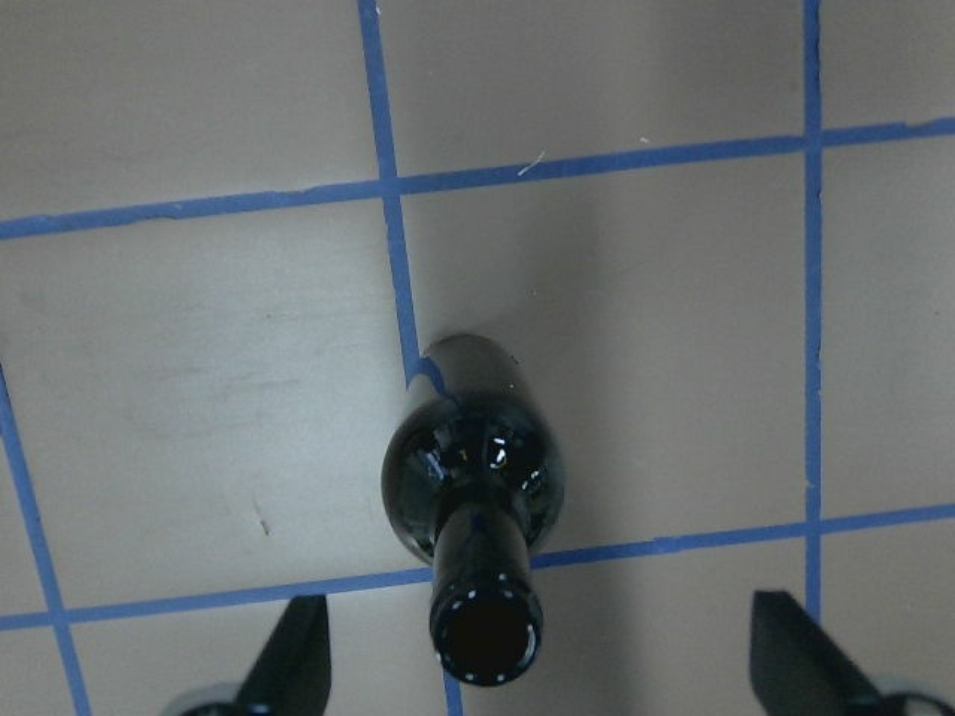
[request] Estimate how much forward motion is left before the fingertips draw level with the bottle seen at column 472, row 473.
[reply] 0.082 m
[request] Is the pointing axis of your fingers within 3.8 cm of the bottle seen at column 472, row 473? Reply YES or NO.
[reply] YES
